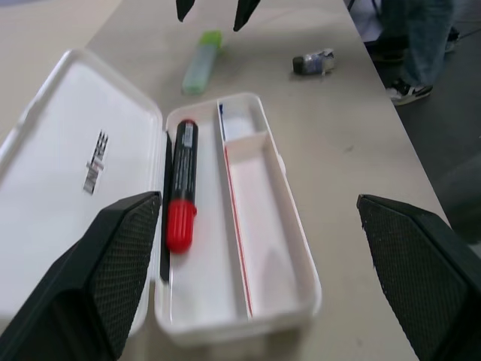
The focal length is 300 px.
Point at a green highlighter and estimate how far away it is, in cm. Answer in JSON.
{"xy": [196, 79], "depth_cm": 32.5}
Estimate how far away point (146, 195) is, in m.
0.098
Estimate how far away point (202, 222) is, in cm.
20.1
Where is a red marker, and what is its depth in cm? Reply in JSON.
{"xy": [183, 210], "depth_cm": 19.4}
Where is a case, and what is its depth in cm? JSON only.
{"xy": [244, 281], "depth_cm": 16.2}
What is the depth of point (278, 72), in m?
0.315
